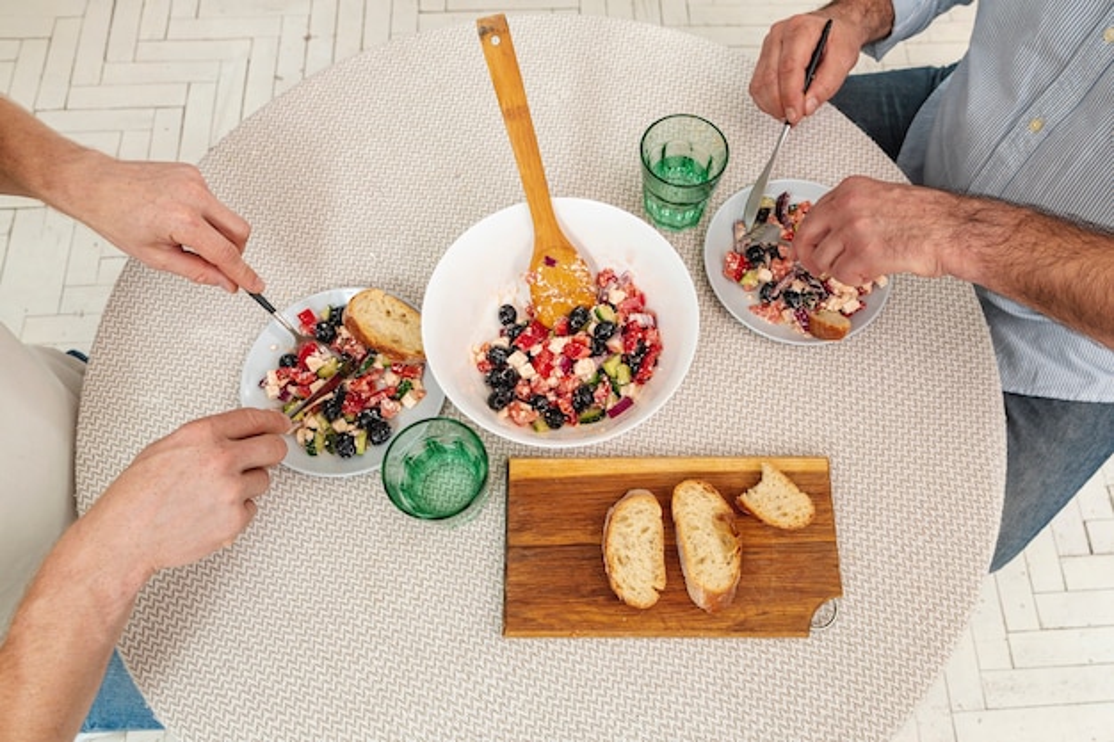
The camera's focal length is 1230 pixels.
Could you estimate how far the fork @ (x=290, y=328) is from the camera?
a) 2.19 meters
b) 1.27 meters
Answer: b)
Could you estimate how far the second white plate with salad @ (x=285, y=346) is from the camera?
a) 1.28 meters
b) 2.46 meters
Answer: a)
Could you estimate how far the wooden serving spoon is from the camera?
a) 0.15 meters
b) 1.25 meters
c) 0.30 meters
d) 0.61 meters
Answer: b)
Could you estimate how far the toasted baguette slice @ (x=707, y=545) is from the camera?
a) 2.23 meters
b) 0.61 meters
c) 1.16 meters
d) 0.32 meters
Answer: c)
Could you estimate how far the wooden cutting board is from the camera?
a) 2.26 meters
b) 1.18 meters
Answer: b)
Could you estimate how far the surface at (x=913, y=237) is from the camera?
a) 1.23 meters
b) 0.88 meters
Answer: a)
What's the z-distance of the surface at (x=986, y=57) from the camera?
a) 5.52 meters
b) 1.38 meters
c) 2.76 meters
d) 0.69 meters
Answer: b)
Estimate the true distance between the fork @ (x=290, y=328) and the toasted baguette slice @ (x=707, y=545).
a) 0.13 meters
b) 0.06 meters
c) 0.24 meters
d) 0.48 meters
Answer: d)
